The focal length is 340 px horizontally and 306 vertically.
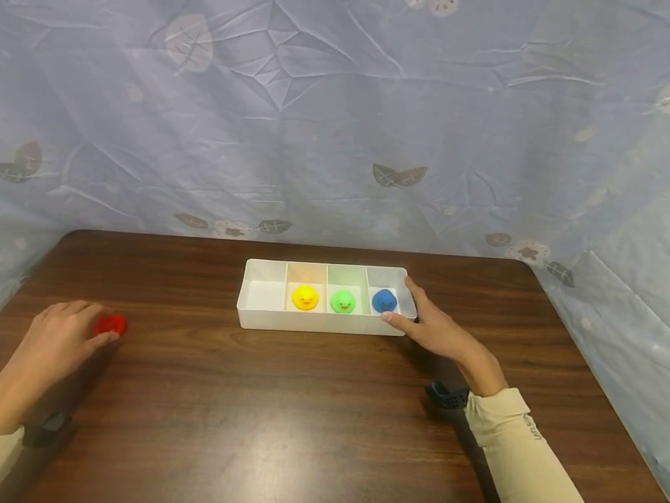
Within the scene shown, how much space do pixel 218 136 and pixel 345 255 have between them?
390mm

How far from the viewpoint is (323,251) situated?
2.572ft

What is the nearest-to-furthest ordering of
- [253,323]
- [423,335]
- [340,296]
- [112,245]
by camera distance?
[423,335]
[253,323]
[340,296]
[112,245]

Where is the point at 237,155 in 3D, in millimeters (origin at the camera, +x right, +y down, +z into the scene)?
(-154, -168, 521)

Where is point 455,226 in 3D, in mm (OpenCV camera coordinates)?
(238, -56, 684)

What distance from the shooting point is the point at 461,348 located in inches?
18.25

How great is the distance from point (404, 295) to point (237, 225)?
359 millimetres

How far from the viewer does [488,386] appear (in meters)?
0.427

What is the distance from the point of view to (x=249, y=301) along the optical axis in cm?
52.8

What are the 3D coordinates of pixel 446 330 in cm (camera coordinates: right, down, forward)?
(15.8, 12.5, 48.9)

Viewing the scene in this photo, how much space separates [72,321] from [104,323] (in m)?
0.094

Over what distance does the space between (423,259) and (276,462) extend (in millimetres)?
516

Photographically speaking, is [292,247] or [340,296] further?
[292,247]

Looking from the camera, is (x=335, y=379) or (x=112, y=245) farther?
(x=112, y=245)

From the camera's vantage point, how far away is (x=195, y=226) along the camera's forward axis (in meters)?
0.677

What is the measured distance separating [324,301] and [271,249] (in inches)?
7.85

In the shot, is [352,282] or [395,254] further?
[395,254]

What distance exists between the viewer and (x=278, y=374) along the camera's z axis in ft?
1.689

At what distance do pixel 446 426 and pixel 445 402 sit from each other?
76 mm

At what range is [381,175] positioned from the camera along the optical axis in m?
0.572

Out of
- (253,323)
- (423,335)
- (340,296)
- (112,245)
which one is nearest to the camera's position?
(423,335)

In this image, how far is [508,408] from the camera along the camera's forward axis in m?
0.413

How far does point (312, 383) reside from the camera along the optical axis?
0.512 metres
